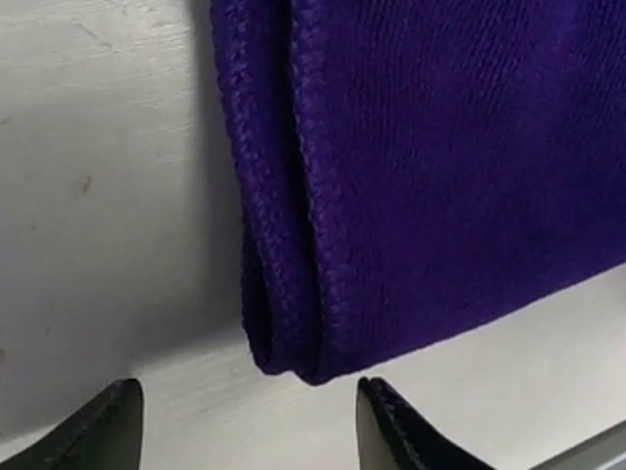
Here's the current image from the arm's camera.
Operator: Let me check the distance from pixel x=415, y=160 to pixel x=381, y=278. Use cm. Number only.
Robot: 2.3
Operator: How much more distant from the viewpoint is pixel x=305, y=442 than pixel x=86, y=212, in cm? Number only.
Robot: 6.7
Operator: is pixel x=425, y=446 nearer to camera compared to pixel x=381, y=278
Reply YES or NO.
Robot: YES
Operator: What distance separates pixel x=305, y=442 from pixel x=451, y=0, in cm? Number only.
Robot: 11.8
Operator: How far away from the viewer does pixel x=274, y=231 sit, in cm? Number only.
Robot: 12.7
